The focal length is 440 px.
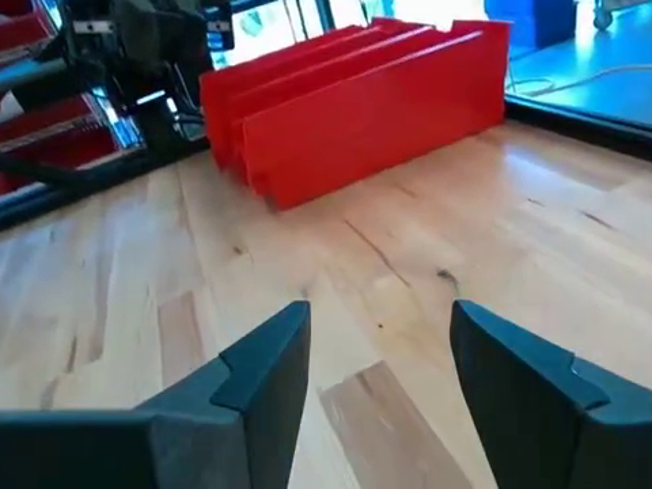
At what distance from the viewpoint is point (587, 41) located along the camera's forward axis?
309.9cm

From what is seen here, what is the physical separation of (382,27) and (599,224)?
39.5cm

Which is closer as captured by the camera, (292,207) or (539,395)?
(539,395)

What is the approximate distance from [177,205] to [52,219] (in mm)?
196

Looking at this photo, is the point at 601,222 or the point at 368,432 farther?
the point at 601,222

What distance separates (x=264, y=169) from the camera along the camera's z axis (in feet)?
1.28

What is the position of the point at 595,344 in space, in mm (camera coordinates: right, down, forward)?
(144, 53, 227)

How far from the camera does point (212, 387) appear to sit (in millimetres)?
64

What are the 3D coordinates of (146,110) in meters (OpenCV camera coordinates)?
(-0.254, -0.189, 0.630)

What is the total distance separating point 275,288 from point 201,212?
0.18 m

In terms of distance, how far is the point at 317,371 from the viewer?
263 millimetres

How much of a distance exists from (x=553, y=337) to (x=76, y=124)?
223.3 centimetres

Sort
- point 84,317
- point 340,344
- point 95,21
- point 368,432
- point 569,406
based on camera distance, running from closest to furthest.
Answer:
point 569,406 → point 368,432 → point 340,344 → point 84,317 → point 95,21

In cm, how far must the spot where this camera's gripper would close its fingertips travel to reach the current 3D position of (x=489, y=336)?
3.1

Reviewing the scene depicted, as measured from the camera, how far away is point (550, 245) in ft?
0.97

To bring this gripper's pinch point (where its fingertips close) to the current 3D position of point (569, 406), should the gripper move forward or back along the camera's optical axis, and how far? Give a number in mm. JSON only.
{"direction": "back", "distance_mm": 50}

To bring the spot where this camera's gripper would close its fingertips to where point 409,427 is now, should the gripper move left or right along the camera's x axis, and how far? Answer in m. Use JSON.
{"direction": "right", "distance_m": 0.027}

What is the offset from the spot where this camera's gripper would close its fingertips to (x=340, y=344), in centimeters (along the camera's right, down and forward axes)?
(-0.6, 4.4, 16.6)

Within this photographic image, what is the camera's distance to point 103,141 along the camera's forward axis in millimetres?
2061

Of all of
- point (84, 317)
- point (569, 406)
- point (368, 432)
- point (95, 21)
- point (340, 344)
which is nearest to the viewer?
point (569, 406)

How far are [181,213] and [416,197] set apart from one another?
0.851ft

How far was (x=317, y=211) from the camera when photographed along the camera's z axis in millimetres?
417

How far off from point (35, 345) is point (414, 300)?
30.4 centimetres

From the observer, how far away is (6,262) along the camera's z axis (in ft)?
1.67

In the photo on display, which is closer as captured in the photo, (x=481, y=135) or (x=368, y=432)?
(x=368, y=432)

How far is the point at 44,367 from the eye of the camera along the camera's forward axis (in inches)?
13.22

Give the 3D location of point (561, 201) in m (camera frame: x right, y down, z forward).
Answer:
(0.183, -0.033, 0.332)
